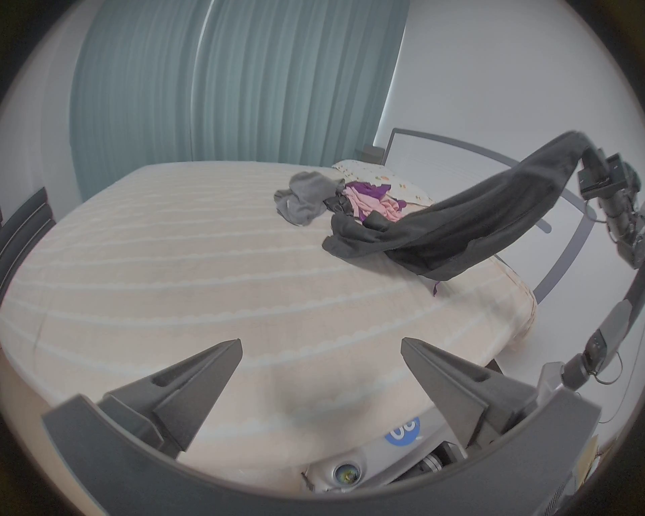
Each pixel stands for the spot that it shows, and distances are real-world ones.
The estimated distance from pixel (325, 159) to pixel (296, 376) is 1782 millimeters.
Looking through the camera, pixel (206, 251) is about 333 millimeters away.
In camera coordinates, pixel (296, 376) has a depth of 194 millimeters.
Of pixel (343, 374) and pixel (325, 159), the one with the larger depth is pixel (325, 159).
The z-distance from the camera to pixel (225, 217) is 450 millimeters.
